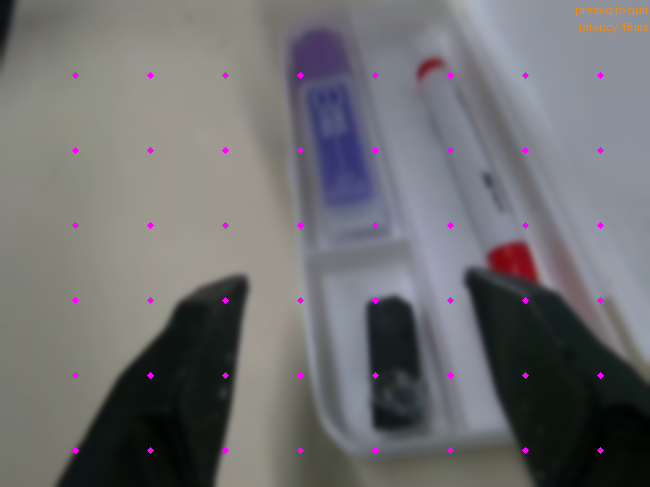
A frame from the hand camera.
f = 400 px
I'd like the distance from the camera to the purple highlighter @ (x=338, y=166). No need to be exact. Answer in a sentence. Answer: It's about 7 in away.
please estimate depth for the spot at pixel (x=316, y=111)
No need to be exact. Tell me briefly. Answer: Approximately 7 in.
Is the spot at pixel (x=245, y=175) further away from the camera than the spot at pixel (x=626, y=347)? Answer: yes
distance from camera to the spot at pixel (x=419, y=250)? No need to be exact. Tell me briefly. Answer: About 6 in.
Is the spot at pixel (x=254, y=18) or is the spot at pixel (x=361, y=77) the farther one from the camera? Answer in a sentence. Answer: It would be the spot at pixel (x=254, y=18).
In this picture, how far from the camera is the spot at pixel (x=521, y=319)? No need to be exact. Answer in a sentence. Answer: It's roughly 3 in from the lens.
